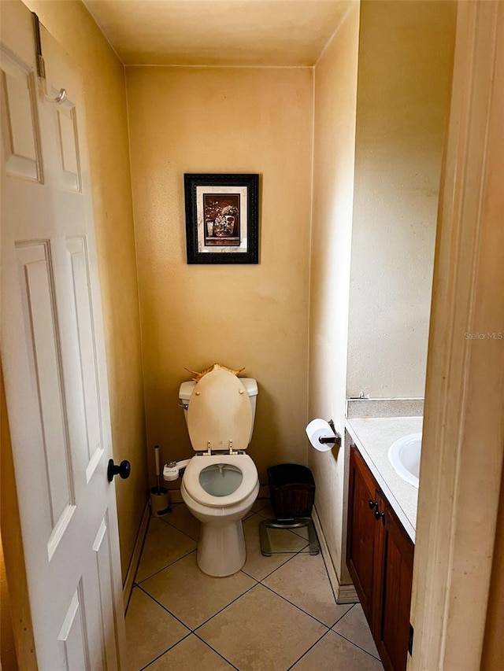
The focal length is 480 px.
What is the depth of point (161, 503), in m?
2.77
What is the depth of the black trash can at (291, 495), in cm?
266.2
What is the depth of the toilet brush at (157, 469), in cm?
275.8
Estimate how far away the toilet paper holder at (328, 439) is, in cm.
211.1
